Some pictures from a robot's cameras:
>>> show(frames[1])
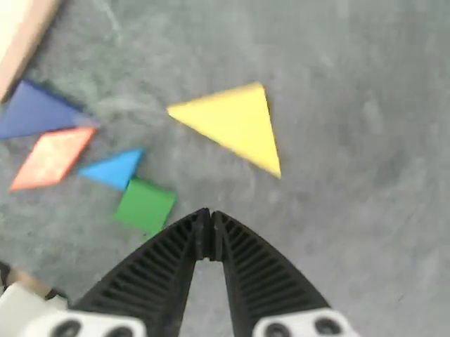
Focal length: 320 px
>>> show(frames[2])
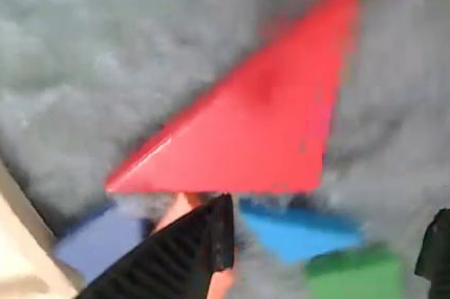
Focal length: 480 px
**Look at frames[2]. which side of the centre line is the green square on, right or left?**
Right.

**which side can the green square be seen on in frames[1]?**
Left.

